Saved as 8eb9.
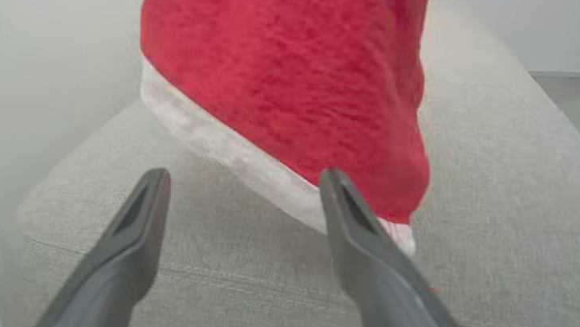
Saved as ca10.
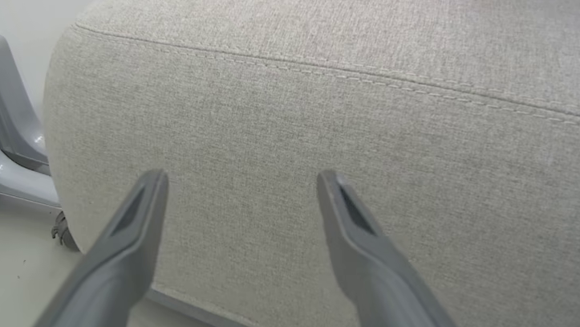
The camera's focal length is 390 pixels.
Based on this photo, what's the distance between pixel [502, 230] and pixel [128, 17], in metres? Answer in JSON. {"value_m": 0.264}
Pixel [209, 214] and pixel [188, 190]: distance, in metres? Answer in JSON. {"value_m": 0.021}
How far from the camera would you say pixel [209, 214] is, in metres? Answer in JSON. {"value_m": 0.264}
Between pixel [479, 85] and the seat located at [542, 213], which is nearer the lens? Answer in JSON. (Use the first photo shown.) {"value": "seat located at [542, 213]"}
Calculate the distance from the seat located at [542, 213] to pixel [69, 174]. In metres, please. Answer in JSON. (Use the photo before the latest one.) {"value_m": 0.394}
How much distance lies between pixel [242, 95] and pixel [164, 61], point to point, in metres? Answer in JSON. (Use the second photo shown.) {"value_m": 0.059}
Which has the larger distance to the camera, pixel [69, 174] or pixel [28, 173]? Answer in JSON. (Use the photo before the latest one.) {"value": "pixel [28, 173]"}
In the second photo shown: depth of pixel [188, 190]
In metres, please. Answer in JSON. {"value_m": 0.260}
